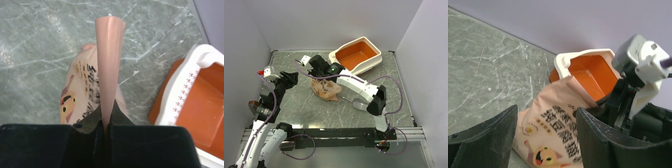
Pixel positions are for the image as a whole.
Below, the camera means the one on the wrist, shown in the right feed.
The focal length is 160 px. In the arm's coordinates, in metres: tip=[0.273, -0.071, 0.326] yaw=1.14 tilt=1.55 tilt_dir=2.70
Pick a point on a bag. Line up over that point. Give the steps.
Bag: at (557, 133)
Going straight down, the gripper lands at: (473, 167)
Offset right in the picture ≈ 0.121 m
Offset up in the picture ≈ 0.056 m
Picture right, in the arm's axes = (cos(yaw), sin(yaw)) = (cos(1.14), sin(1.14)) = (0.418, 0.909)
Picture up, in the arm's axes = (-sin(yaw), cos(yaw)) = (-0.909, 0.418)
Move = offset right × picture right + offset up × picture up = 0.121 × (0.418, 0.909) + 0.056 × (-0.909, 0.418) = (0.000, 0.133) m
New position = tip + move = (0.273, -0.071) + (0.000, 0.133) = (0.273, 0.062) m
Length of the move = √(0.000² + 0.133²) = 0.133 m
Lined up already (within 0.02 m)? 0.133 ≥ 0.02, so no
